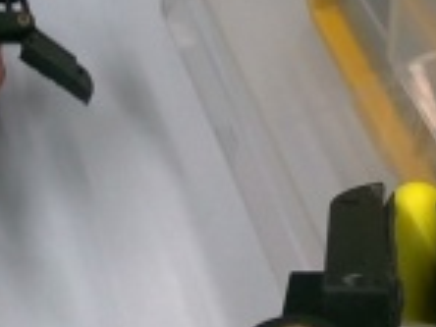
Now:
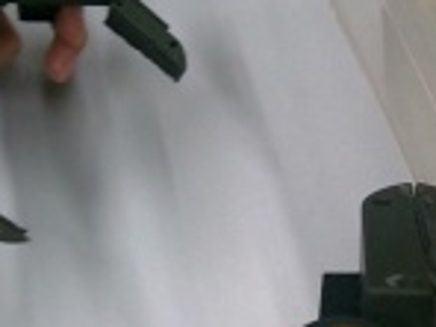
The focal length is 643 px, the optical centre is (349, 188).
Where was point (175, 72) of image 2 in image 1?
[84, 96]
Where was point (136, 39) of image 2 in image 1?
[48, 69]
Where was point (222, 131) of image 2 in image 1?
[131, 147]
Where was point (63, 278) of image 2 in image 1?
out of view
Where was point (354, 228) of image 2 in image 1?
[249, 219]
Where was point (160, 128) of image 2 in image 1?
[76, 148]
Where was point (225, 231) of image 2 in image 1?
[137, 230]
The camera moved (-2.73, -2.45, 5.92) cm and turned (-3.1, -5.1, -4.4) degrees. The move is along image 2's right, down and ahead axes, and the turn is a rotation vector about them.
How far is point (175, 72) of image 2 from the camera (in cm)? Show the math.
In image 1: (84, 96)
Lens distortion: small
Without the rotation = (84, 96) rotated by (3.1, 5.1, 4.4) degrees = (155, 46)
Disparity in y = 46 - 72 = -26 px
Pixels from centre = 46 - 188 = -142 px
Depth = (focal length · move down - pixels from centre · move ahead) / disparity = (643 · (-2.45) - (-142) · 5.92) / (-26) = (-1575.35 - (-840.64)) / (-26) = -734.71 / (-26) = 28.3 cm
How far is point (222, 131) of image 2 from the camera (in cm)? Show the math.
In image 1: (131, 147)
Lens distortion: small
Without the rotation = (131, 147) rotated by (3.1, 5.1, 4.4) degrees = (197, 99)
Disparity in y = 99 - 131 = -32 px
Pixels from centre = 99 - 188 = -89 px
Depth = (focal length · move down - pixels from centre · move ahead) / disparity = (643 · (-2.45) - (-89) · 5.92) / (-32) = (-1575.35 - (-526.88)) / (-32) = -1048.47 / (-32) = 32.8 cm
